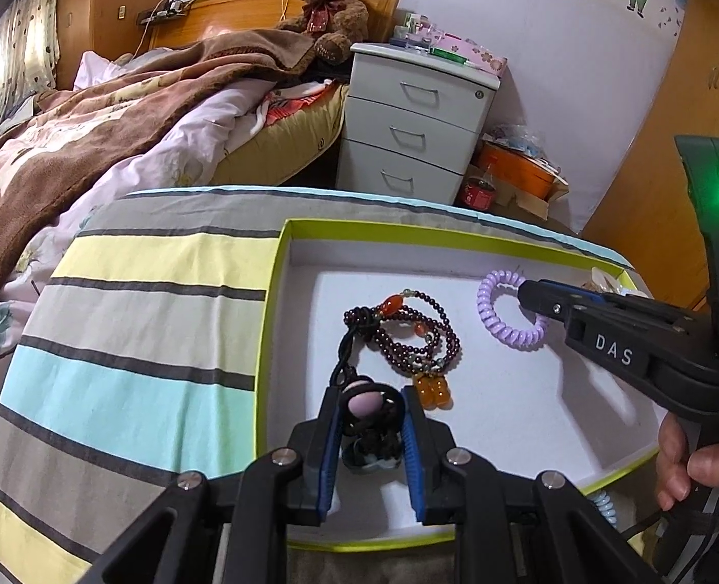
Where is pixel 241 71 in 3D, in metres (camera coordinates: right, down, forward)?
(-0.264, -0.495, 0.540)

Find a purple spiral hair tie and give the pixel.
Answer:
(493, 320)

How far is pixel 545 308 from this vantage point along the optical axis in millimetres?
159

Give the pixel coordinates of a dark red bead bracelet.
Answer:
(415, 337)

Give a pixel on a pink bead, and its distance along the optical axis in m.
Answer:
[366, 403], 0.109 m

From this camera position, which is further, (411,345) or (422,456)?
(411,345)

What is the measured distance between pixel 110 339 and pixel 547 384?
25.4 cm

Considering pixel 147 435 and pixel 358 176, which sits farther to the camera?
pixel 358 176

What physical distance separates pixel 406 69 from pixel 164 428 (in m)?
0.888

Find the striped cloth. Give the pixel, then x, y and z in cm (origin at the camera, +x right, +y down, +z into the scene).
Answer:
(143, 321), at (-12.1, 1.4, 14.6)

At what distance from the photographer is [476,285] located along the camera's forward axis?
0.198 meters

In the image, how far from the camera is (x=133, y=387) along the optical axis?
12.1 cm

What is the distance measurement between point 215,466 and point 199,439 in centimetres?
1.4

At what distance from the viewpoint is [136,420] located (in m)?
0.112

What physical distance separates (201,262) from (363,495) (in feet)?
0.523

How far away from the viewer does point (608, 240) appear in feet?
2.950

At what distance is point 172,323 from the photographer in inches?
5.87

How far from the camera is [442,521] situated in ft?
0.192

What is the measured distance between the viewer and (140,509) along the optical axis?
85mm

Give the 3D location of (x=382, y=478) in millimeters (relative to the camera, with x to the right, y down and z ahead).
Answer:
(9, 77, 114)

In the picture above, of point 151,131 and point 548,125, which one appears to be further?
point 548,125

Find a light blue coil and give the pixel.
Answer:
(605, 506)
